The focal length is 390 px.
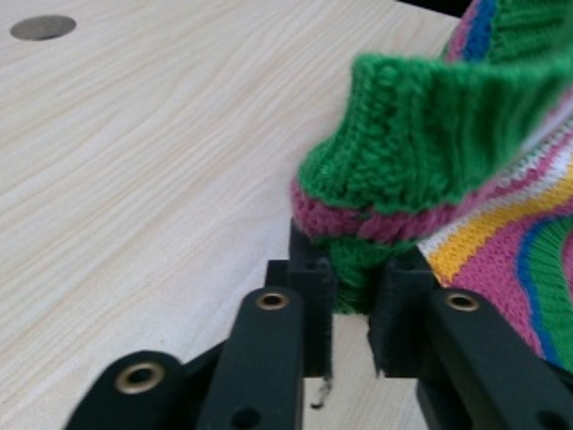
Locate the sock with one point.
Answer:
[502,135]

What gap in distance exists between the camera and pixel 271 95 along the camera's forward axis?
281 millimetres

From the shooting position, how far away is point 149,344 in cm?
16.1

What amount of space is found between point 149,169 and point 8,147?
0.087 meters

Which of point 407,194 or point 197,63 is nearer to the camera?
point 407,194

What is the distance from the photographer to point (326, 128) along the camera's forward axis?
0.258 meters

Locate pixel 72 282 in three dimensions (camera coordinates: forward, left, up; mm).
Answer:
(180, 96, -30)

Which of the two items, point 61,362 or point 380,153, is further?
point 61,362

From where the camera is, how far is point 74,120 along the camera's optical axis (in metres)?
0.257

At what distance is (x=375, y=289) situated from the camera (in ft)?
0.291

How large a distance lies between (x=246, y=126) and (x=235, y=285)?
12.0 cm

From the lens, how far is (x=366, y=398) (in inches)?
5.84

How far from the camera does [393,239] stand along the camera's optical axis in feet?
0.274

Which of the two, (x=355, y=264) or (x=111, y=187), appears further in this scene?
(x=111, y=187)

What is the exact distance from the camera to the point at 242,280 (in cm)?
18.2

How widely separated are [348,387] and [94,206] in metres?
0.156

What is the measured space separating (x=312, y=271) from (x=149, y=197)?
15.8 cm

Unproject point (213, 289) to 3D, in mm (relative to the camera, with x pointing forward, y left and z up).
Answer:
(179, 33, -34)
